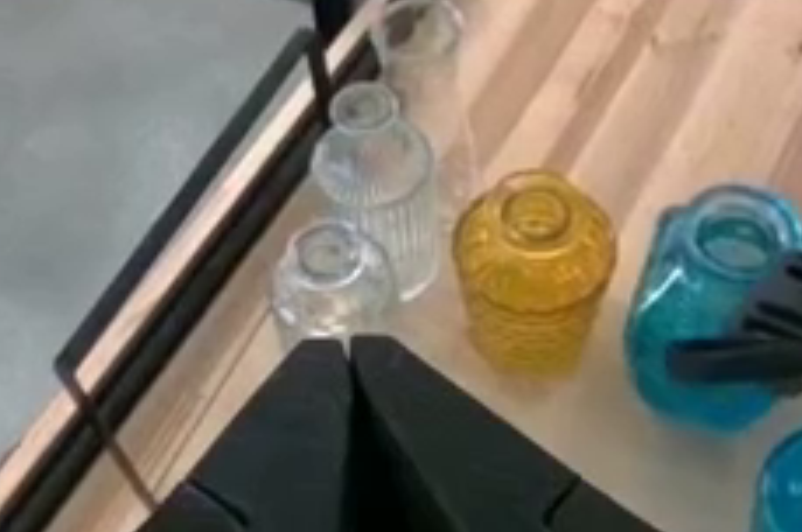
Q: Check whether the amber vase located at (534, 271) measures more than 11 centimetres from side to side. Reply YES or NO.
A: NO
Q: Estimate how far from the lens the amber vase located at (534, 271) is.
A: The estimated depth of the amber vase located at (534, 271) from the camera is 48.8 centimetres.
